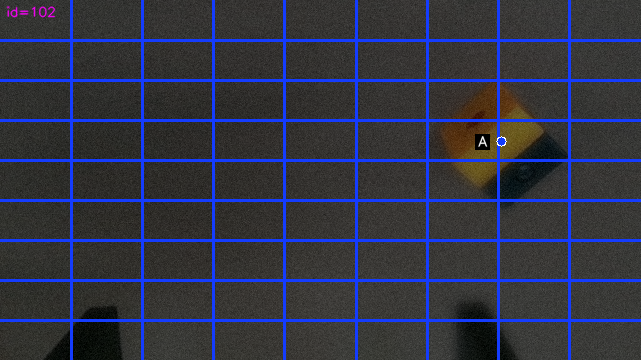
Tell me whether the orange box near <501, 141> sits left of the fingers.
no

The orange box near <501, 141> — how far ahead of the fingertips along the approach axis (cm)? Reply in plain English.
It's 30.1 centimetres.

